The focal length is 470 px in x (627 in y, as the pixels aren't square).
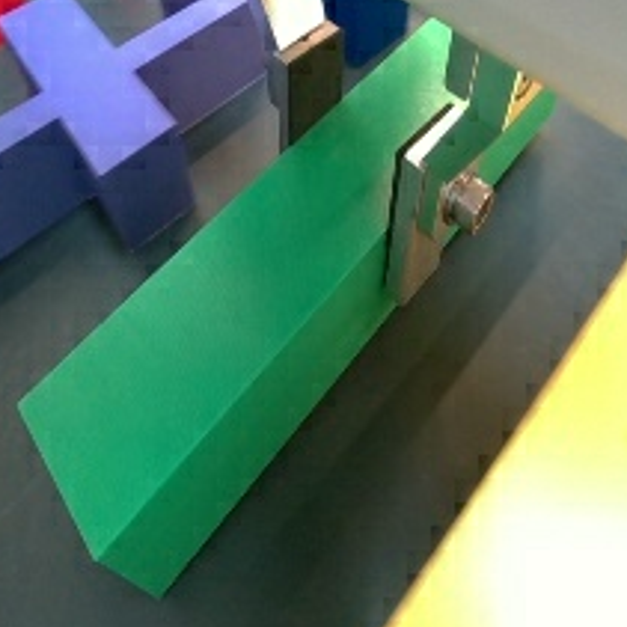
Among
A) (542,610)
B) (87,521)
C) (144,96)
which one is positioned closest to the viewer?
(542,610)

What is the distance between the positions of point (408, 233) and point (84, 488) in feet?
0.277

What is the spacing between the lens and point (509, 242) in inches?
6.94

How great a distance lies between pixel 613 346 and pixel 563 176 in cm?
11.6

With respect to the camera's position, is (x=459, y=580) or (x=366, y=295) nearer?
(x=459, y=580)

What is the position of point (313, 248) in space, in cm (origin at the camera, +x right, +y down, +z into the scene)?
(0.0, -1.3, 12.1)

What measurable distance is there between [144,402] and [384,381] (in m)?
0.078

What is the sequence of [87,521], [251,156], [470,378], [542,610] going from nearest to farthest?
[542,610] → [87,521] → [470,378] → [251,156]

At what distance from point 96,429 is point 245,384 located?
0.108 ft

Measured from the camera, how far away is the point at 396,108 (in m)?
0.143

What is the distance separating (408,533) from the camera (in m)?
0.131

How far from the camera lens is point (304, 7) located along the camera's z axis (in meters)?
0.129

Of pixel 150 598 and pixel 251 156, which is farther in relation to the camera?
pixel 251 156

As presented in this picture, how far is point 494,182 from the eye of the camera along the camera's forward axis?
0.180 metres

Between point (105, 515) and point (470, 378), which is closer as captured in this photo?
point (105, 515)

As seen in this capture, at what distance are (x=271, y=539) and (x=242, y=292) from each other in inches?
2.16

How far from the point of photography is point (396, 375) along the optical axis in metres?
0.153

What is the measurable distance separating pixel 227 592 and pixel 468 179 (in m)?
0.102

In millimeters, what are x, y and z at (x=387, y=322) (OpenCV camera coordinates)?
(26, 2, 163)

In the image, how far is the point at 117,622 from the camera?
125 millimetres

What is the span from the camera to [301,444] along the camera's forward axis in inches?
5.68

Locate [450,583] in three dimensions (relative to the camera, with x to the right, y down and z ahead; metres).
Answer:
(0.022, 0.033, 0.075)

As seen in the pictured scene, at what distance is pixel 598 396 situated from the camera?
0.088 meters
